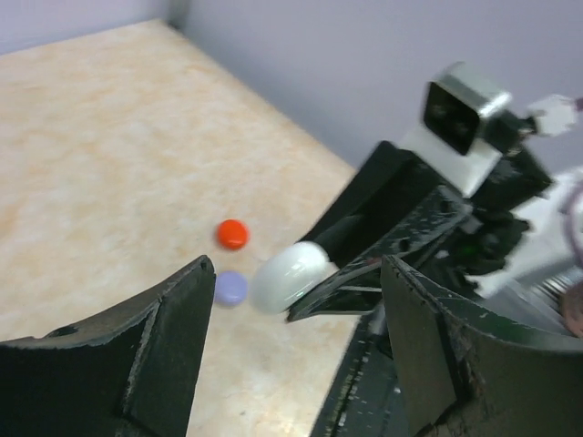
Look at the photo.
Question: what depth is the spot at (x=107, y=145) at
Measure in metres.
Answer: 0.544 m.

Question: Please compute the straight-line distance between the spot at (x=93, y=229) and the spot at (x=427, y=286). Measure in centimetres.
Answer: 46.7 cm.

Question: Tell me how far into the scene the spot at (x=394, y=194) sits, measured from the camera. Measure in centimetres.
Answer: 23.6 cm.

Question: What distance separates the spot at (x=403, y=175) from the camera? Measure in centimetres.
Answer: 23.2 cm.

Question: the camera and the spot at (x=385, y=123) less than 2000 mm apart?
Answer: Yes.

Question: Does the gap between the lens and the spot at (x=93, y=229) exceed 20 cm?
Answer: Yes.

